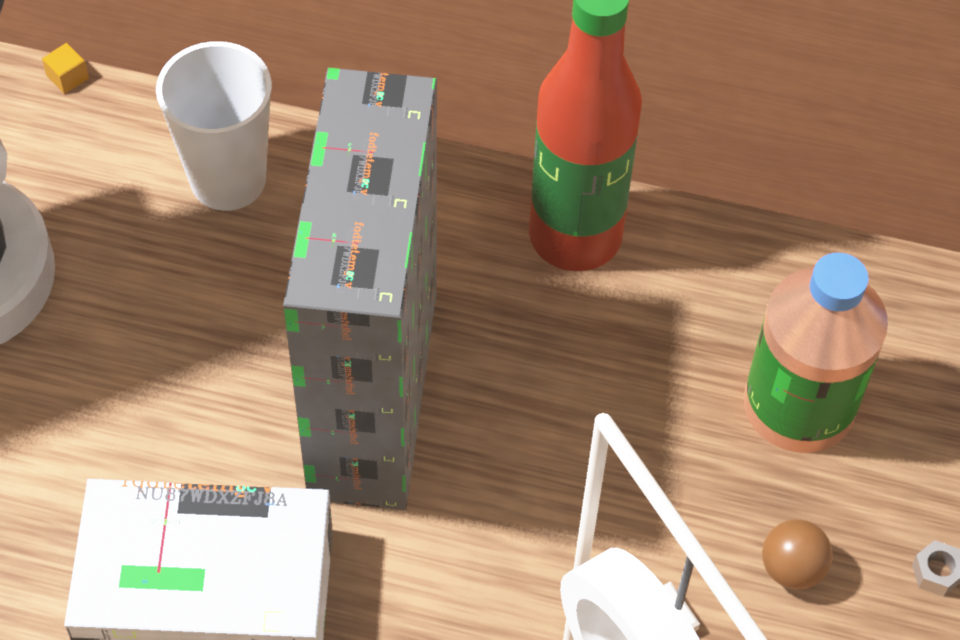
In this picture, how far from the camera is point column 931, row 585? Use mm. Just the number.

1152

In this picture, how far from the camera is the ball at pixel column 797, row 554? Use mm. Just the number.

1128

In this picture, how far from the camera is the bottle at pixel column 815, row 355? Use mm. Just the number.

1117

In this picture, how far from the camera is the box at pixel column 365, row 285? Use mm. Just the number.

1001

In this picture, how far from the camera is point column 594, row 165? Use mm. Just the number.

1170

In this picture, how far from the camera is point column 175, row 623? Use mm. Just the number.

1084

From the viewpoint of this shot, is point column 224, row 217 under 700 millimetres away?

No.

